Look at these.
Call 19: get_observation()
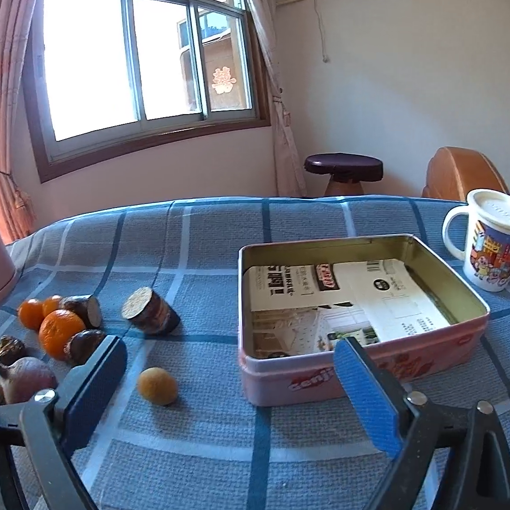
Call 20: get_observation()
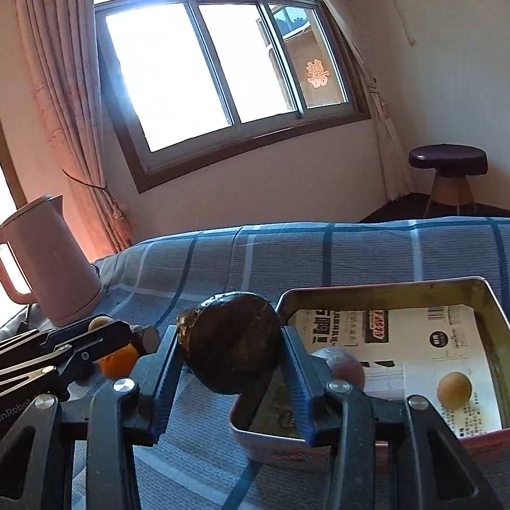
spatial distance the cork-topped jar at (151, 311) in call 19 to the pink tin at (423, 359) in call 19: 21.9 centimeters
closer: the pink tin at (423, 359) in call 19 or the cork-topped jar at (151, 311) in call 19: The pink tin
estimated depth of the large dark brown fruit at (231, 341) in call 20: 10.0 centimeters
